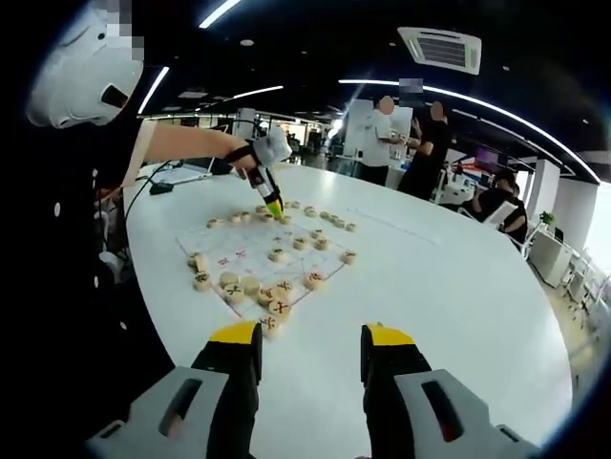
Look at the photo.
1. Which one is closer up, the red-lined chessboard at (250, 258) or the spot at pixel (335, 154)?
the red-lined chessboard at (250, 258)
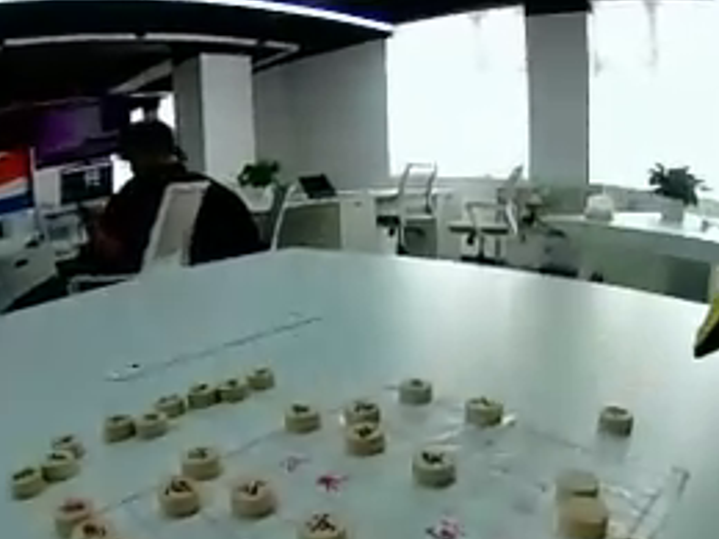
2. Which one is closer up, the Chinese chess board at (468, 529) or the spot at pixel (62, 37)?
the Chinese chess board at (468, 529)
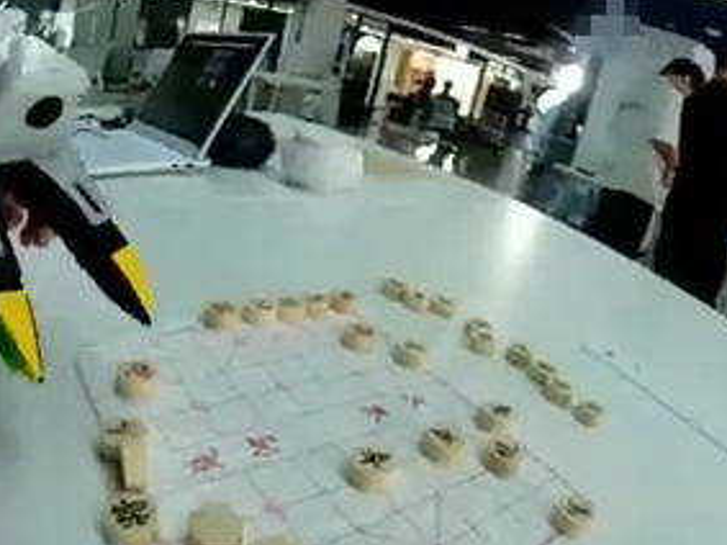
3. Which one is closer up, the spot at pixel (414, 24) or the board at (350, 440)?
the board at (350, 440)
